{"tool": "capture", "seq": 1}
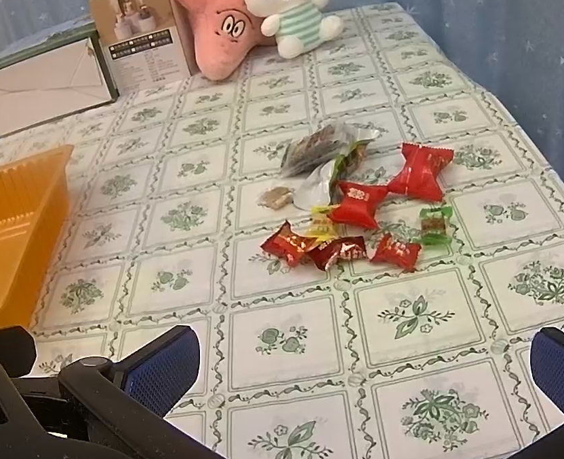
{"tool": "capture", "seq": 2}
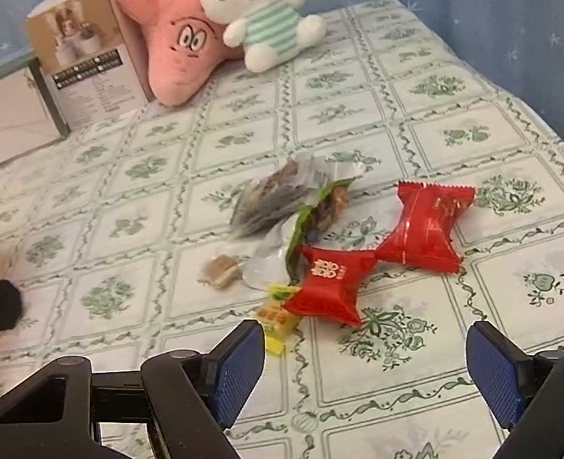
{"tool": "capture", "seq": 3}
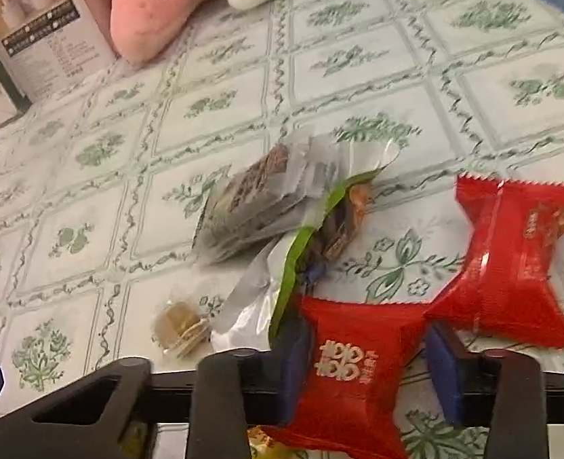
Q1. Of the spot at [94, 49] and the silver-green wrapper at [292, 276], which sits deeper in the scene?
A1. The spot at [94, 49].

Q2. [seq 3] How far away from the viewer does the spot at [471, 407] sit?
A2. 0.087 m.

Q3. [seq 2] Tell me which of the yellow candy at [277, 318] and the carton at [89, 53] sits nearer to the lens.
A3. The yellow candy.

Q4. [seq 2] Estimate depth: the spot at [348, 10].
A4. 0.748 m.

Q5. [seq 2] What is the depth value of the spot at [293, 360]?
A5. 0.284 m.

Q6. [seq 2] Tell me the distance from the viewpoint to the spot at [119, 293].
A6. 0.379 m.

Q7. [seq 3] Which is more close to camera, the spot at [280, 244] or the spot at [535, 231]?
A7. The spot at [535, 231].

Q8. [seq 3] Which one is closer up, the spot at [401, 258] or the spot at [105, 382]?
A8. The spot at [105, 382].

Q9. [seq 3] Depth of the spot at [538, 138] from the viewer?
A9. 0.222 m.

